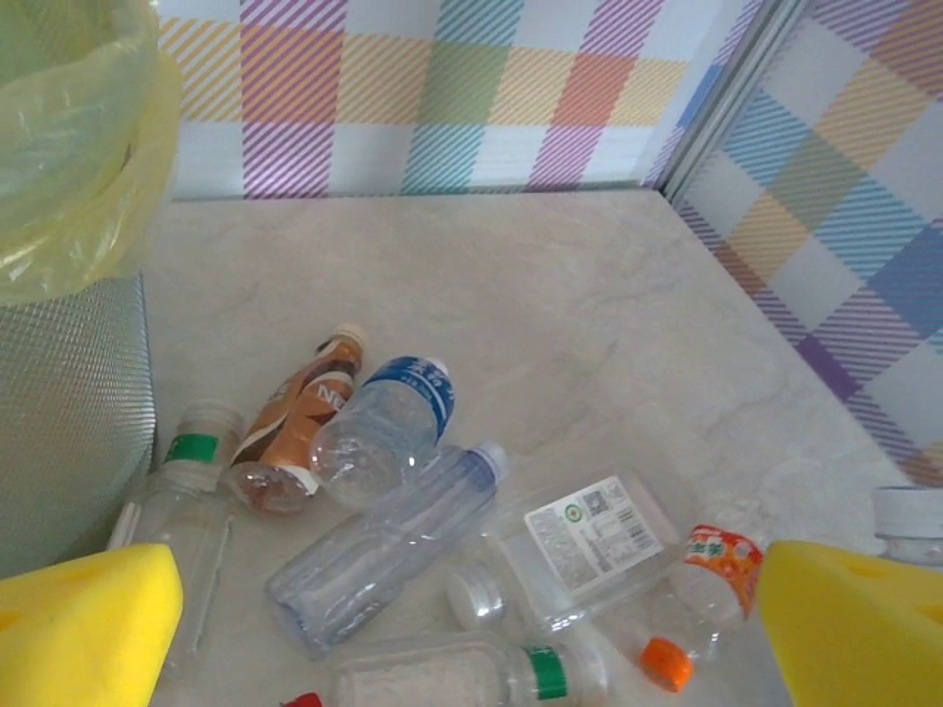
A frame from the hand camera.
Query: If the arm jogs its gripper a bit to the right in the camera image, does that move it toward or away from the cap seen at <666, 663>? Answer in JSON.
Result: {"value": "toward"}
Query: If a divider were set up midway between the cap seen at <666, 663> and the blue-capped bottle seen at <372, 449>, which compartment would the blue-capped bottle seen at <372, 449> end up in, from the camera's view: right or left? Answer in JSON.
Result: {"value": "left"}
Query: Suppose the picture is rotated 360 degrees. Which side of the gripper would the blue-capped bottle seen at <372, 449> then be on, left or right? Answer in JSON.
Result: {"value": "left"}
